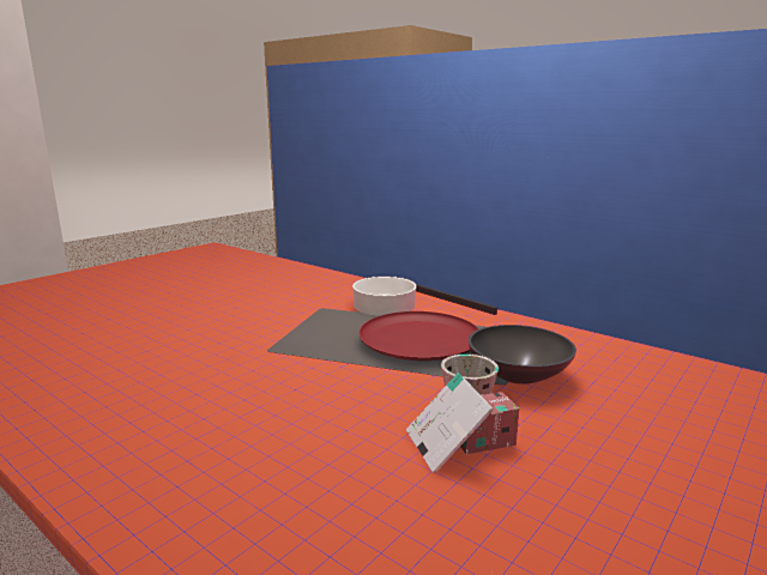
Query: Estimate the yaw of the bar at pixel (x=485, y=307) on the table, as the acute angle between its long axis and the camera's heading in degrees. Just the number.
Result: 44
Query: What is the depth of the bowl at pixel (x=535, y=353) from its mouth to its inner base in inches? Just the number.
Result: 2
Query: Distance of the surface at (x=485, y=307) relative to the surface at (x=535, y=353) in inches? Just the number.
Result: 10
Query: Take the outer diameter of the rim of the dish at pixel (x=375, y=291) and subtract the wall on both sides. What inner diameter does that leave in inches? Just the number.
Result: 5
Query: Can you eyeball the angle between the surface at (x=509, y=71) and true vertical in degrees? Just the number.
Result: 0
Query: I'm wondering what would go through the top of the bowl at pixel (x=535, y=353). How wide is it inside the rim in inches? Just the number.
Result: 6
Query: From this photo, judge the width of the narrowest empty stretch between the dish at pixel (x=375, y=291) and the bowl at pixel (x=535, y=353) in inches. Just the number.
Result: 10
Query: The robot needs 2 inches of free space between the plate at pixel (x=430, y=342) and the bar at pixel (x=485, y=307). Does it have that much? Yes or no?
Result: yes
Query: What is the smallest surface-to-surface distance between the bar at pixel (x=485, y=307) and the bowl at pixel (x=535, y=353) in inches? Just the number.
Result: 8
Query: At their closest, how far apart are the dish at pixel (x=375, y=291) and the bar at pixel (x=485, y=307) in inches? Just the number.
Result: 2
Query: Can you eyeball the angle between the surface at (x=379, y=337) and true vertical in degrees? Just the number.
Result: 89
